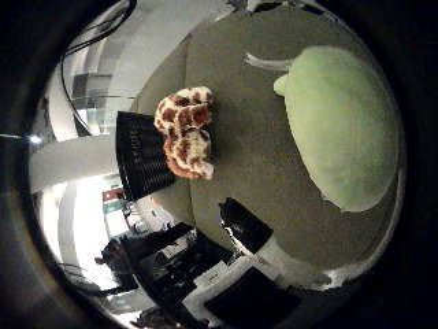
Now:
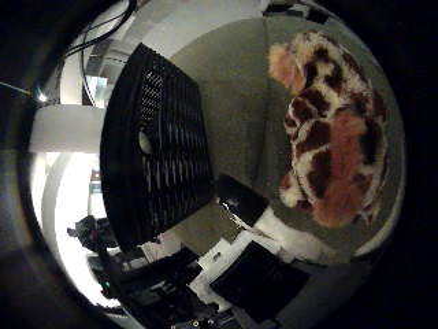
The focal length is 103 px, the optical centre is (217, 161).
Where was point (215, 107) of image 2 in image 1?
hidden
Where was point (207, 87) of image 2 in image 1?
hidden
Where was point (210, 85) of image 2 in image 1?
hidden
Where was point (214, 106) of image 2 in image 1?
hidden
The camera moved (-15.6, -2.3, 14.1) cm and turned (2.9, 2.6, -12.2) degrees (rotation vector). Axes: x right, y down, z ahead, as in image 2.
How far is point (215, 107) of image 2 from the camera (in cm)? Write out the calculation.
In image 1: hidden, so can't triangulate
Depth by eye ≈ 16.9 cm
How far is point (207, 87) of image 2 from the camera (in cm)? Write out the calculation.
In image 1: hidden, so can't triangulate
Depth by eye ≈ 18.1 cm
